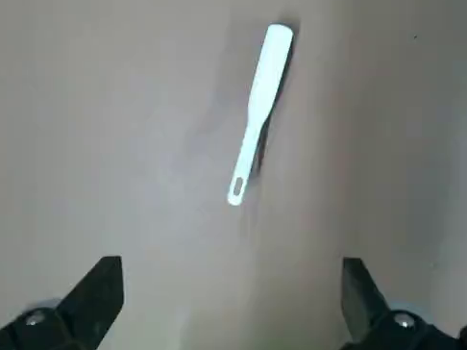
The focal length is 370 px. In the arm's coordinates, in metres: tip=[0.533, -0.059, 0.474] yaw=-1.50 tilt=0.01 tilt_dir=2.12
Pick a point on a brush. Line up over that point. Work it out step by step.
Brush: pixel (260, 105)
Going straight down, the gripper lands at: (255, 139)
Gap right in the picture ≈ 0.008 m
Gap up in the picture ≈ 0.053 m
Picture right, in the arm's axes = (cos(yaw), sin(yaw)) = (cos(-1.50), sin(-1.50)) = (0.071, -0.997)
Picture up, in the arm's axes = (-sin(yaw), cos(yaw)) = (0.997, 0.071)
Move = gap right * picture right + gap up * picture up = 0.008 * (0.071, -0.997) + 0.053 * (0.997, 0.071) = (0.053, -0.004) m
Target = tip + move = (0.533, -0.059) + (0.053, -0.004) = (0.586, -0.063) m
Length of the move = sqrt(0.053^2 + (-0.004)^2) = 0.053 m
Lined up before the move (within 0.02 m)? 0.053 >= 0.02, so no
